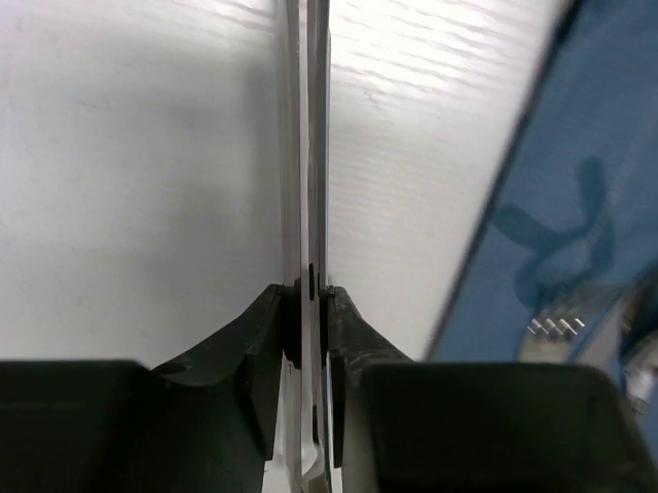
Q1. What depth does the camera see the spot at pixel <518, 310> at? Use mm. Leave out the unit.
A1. 173

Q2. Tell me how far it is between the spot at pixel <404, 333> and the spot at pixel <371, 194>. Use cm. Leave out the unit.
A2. 6.4

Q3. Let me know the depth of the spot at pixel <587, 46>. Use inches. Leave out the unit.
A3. 5.1

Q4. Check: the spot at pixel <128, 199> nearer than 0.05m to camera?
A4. no

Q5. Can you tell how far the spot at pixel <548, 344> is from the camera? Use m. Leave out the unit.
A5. 0.183

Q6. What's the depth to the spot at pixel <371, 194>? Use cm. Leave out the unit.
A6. 14.3

